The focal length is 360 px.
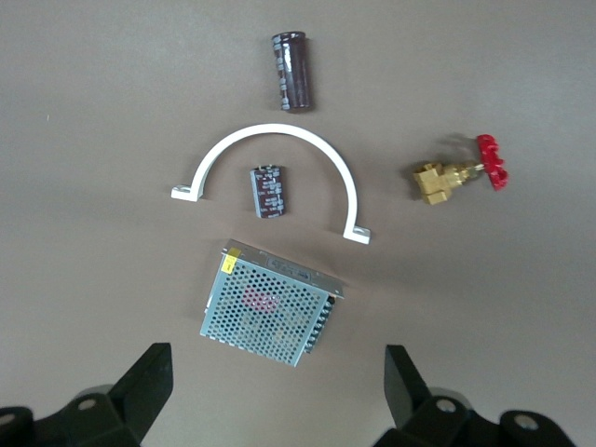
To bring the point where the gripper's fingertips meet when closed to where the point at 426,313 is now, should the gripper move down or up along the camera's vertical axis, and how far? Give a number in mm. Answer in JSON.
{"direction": "down", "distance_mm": 34}

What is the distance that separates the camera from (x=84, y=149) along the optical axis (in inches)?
14.08

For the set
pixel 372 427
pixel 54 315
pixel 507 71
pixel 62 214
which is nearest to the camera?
pixel 507 71

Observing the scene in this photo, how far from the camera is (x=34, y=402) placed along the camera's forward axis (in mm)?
462

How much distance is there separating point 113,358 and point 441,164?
1.429ft

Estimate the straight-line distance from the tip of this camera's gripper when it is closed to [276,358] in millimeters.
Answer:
238

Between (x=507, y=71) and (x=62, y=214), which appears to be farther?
(x=62, y=214)

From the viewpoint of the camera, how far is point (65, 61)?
13.08 inches

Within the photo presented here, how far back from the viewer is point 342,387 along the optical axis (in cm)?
43.8

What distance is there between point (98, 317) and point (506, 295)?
0.46m

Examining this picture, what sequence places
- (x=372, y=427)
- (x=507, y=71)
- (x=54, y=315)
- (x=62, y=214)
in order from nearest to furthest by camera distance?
(x=507, y=71)
(x=62, y=214)
(x=54, y=315)
(x=372, y=427)

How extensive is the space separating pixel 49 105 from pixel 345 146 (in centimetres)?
28.9

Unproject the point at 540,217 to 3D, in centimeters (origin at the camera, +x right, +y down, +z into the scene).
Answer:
(24.3, -1.0, 36.3)

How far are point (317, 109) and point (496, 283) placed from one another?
0.871ft

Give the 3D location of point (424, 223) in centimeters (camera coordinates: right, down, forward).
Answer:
(12.6, -0.5, 37.0)

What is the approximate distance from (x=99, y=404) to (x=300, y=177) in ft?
0.93

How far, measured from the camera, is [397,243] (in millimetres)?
378

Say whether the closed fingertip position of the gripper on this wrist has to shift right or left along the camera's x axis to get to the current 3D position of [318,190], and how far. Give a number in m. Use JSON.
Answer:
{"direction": "right", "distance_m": 0.028}

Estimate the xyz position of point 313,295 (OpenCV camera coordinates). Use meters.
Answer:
(0.012, 0.068, 0.360)

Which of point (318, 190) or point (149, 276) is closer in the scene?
point (318, 190)

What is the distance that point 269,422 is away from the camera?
460 mm

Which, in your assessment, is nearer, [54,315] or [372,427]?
[54,315]

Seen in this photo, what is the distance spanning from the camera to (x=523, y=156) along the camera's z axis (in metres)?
0.34

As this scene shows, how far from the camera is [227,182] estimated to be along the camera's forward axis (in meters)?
0.36

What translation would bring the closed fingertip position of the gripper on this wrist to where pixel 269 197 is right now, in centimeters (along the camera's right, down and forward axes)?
(-1.9, -9.0, 17.5)

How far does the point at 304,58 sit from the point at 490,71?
0.17m

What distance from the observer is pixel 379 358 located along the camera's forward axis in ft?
1.39
